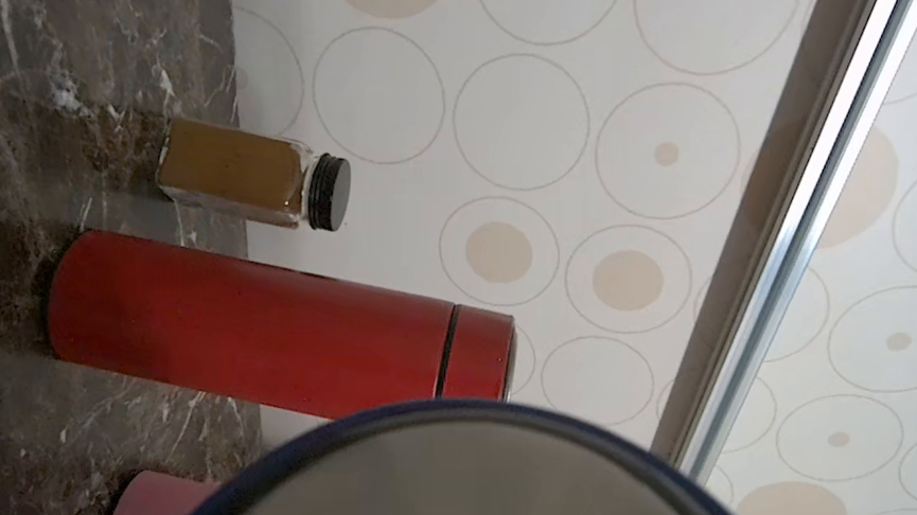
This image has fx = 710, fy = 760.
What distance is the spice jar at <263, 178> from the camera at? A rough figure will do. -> Estimated at 41 cm.
